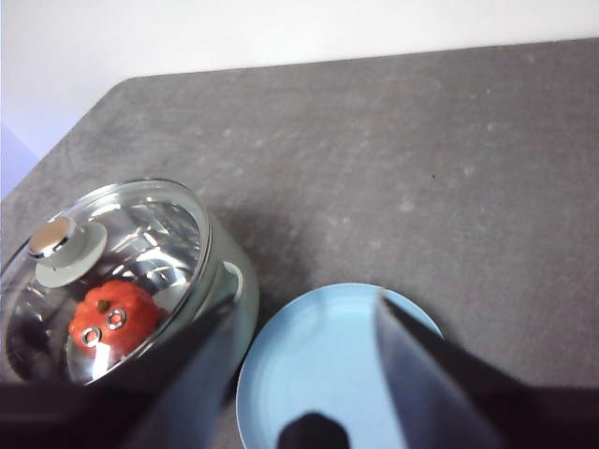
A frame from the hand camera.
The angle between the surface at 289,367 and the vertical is 85°.
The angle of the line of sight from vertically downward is 44°.
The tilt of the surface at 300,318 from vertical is 53°.
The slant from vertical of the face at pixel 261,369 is 53°.
